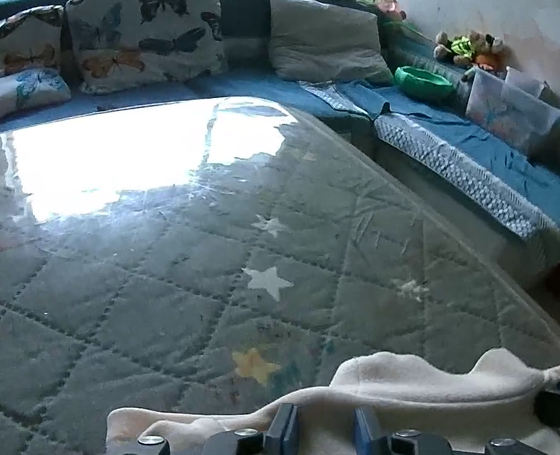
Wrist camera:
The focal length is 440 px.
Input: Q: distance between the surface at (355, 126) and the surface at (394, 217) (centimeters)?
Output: 125.0 centimeters
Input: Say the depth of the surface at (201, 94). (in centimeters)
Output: 144.2 centimeters
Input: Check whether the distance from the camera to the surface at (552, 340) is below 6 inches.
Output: No
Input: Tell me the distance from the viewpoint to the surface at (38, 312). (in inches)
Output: 7.7 inches
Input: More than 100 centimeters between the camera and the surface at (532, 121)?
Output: Yes
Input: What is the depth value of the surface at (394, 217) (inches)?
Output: 12.8 inches
